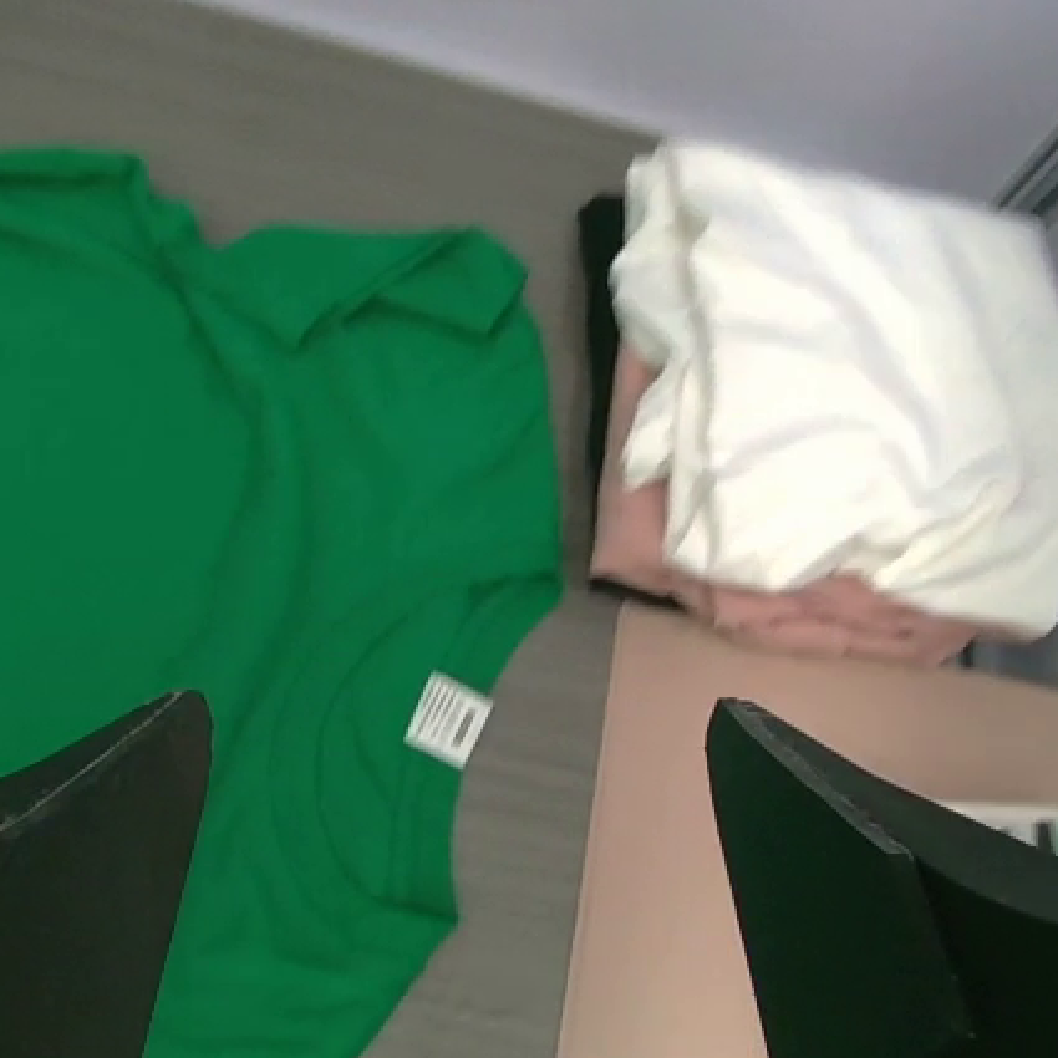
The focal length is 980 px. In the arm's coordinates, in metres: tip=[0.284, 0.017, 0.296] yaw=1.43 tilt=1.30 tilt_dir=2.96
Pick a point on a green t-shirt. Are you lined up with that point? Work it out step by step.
Green t-shirt: at (33, 461)
Where the gripper would land if lowered straight down: (352, 915)
Error right in the image: about -0.158 m
Error up in the image: about 0.196 m
Image right, in the arm's axes = (cos(yaw), sin(yaw)) = (cos(1.43), sin(1.43)) = (0.140, 0.990)
Image up, in the arm's axes = (-sin(yaw), cos(yaw)) = (-0.990, 0.140)
Move = error right * image right + error up * image up = -0.158 * (0.140, 0.990) + 0.196 * (-0.990, 0.140) = (-0.216, -0.129) m
Goal = tip + move = (0.284, 0.017) + (-0.216, -0.129) = (0.068, -0.112) m
Distance to move = sqrt((-0.216)^2 + (-0.129)^2) = 0.252 m
Lined up (within 0.02 m)? 0.252 >= 0.02, so no
